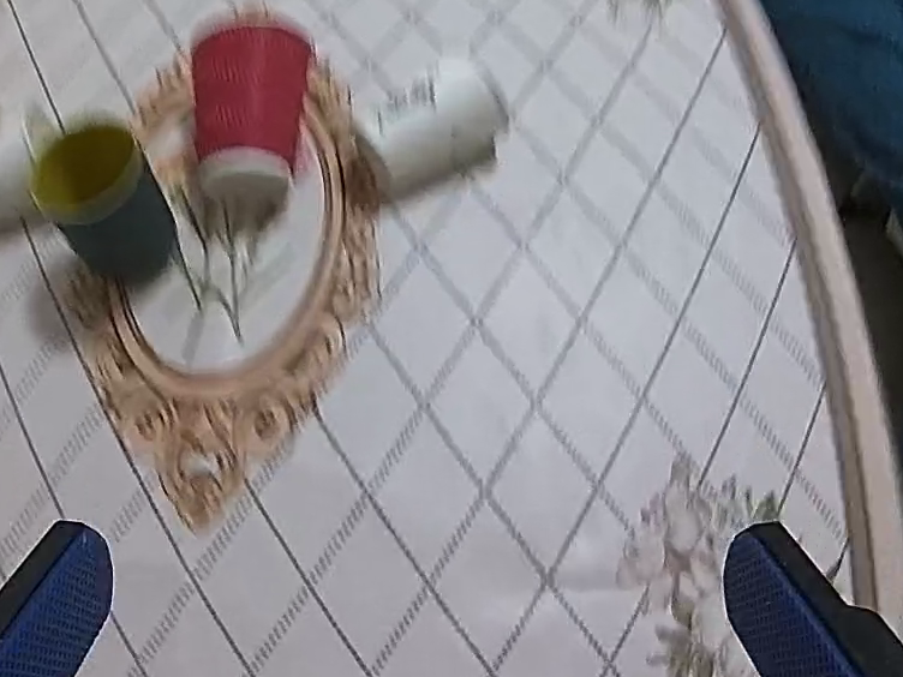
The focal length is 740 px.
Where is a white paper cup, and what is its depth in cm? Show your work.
Position in the image: (438, 126)
Endpoints: (364, 152), (500, 94)
Size in pixels = √((500 − 364)² + (152 − 94)²) = 148 px
Physical size ≈ 9.7 cm
Distance = focal length × physical size / size in pixels = 740 × 9.7 / 148 = 48.5 cm
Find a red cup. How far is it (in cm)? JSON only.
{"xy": [245, 61], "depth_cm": 46.6}
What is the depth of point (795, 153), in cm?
53.3
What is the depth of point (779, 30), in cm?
125.7
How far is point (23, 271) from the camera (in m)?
0.49
